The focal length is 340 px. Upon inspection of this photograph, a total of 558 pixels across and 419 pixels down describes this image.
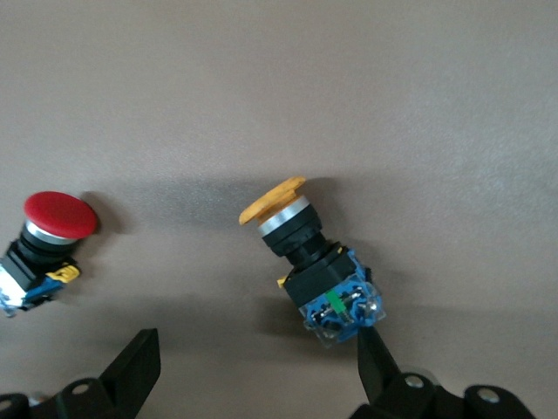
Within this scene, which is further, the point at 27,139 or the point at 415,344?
the point at 27,139

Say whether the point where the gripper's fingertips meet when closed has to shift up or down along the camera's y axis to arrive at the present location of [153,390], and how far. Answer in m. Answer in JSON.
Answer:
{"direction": "down", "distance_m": 0.058}

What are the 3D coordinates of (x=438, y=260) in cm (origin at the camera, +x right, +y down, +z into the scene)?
(8.0, 2.5, 16.9)

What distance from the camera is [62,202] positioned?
203 millimetres

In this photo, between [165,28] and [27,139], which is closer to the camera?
[165,28]

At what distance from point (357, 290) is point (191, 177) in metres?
0.115

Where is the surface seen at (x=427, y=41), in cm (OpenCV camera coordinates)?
(7.2, -8.3, 16.4)

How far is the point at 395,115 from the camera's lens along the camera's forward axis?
17.0 cm

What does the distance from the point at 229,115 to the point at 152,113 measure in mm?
51

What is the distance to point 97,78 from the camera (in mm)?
214

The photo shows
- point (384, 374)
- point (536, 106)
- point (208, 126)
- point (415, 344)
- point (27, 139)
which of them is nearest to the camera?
point (384, 374)

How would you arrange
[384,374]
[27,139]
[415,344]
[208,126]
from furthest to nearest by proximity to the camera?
1. [27,139]
2. [208,126]
3. [415,344]
4. [384,374]

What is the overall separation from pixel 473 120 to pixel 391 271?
0.084m

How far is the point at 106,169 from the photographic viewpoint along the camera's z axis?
217mm

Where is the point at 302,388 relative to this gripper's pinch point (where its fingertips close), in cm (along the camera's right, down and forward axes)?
(2.3, 4.3, 2.9)

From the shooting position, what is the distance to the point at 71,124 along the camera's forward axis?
0.221 meters

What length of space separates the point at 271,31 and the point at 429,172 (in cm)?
11.3

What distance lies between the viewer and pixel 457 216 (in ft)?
0.543

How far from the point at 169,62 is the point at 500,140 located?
0.184 m

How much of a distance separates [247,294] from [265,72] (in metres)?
0.127

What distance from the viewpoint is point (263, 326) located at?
0.197m

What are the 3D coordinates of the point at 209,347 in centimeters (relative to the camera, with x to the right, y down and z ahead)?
(-4.4, 8.4, 20.7)

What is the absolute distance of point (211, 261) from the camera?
20.2 centimetres

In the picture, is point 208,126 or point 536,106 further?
point 208,126

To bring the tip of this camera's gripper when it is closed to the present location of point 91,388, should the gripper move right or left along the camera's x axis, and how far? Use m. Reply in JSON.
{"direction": "left", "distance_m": 0.048}

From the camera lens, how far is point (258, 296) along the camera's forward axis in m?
0.196

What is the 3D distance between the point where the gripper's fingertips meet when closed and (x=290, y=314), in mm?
33
